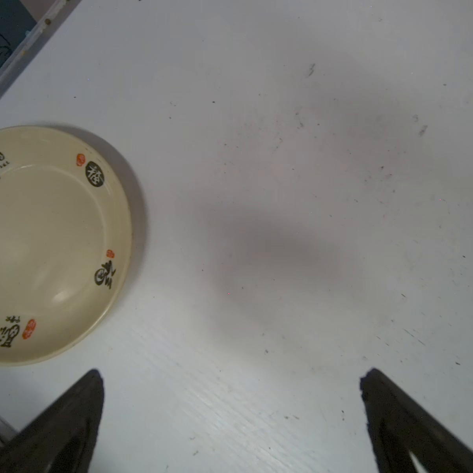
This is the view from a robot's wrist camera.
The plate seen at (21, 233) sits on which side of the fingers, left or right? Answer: The answer is left.
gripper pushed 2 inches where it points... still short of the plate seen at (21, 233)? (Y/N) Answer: Y
